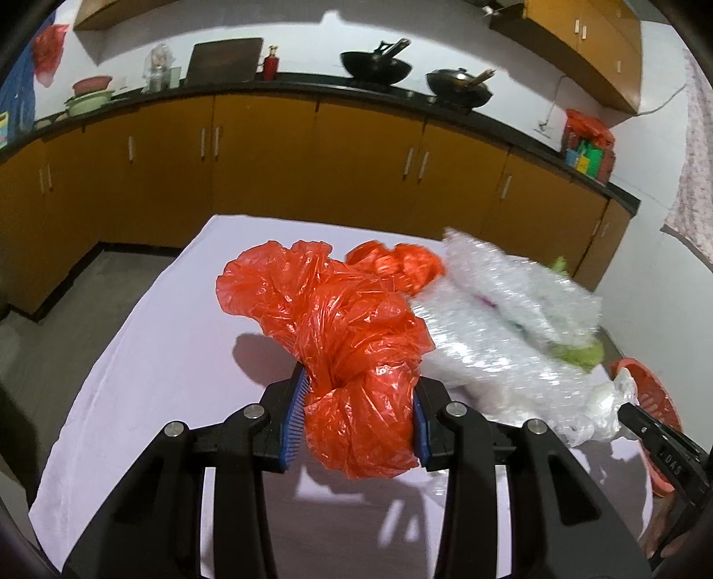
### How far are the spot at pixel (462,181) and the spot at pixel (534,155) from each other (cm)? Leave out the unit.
36.8

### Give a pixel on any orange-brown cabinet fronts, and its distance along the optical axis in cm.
(267,160), 86.6 centimeters

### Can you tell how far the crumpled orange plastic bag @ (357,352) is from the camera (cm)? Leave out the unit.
9.8

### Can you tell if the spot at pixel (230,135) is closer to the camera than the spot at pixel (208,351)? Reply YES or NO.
NO.

